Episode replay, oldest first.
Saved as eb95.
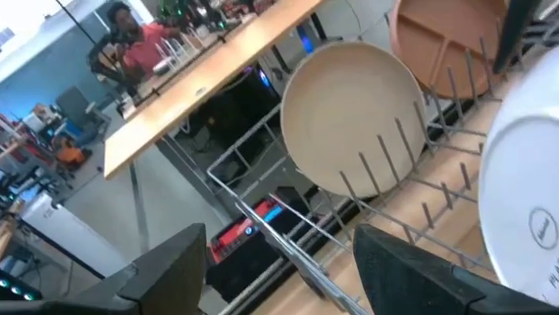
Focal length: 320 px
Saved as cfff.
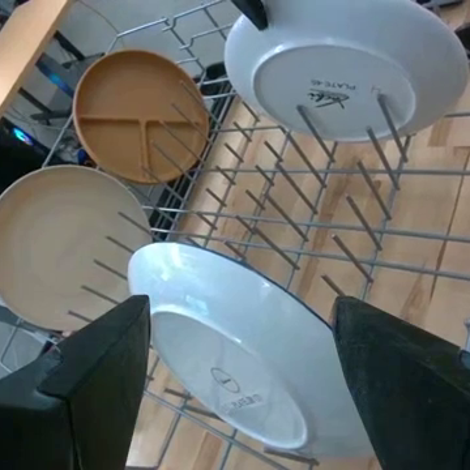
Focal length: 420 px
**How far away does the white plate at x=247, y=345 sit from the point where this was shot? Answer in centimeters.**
Close to 23.9cm.

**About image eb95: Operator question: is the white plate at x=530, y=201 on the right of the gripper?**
yes

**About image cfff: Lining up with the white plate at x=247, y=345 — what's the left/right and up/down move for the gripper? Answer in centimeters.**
Just 1.3cm right and 8.3cm down.

